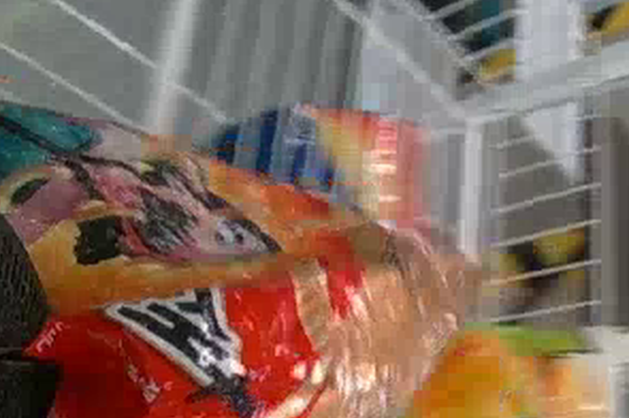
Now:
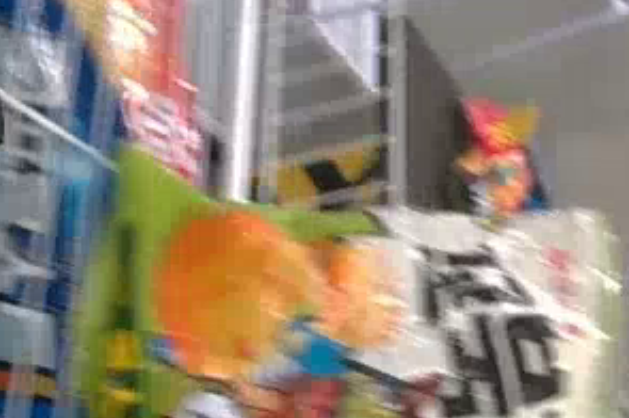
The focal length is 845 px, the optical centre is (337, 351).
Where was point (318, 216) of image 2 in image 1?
[538, 333]
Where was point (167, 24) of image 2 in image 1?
[407, 168]
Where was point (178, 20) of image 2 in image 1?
[414, 162]
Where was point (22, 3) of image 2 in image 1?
[301, 166]
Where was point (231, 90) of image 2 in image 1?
[458, 219]
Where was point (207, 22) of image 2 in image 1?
[439, 164]
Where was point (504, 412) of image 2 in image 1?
out of view
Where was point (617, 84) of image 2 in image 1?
out of view
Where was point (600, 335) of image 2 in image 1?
out of view
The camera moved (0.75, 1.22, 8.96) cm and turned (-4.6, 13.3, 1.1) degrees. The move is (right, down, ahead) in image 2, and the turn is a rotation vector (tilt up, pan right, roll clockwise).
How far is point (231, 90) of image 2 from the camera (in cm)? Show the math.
Match in image 1: (458, 219)
Lens distortion: small
With the camera's turn undone = (458, 219) rotated by (4.6, -13.3, -1.1) degrees = (258, 149)
Parallax in y = 149 - 90 = 59 px
Pixels from centre = 149 - 351 = -202 px
Depth = (focal length * move down - pixels from centre * move ahead) / parallax = (845 * 1.22 - (-202) * 8.96) / 59 = (1030.9 - (-1809.92)) / 59 = 2840.82 / 59 = 48.1 cm
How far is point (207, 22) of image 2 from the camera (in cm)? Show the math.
Match in image 1: (439, 164)
Lens distortion: small
With the camera's turn undone = (439, 164) rotated by (4.6, -13.3, -1.1) degrees = (238, 91)
Parallax in y = 91 - 22 = 69 px
Pixels from centre = 91 - 351 = -260 px
Depth = (focal length * move down - pixels from centre * move ahead) / parallax = (845 * 1.22 - (-260) * 8.96) / 69 = (1030.9 - (-2329.6)) / 69 = 3360.5 / 69 = 48.7 cm
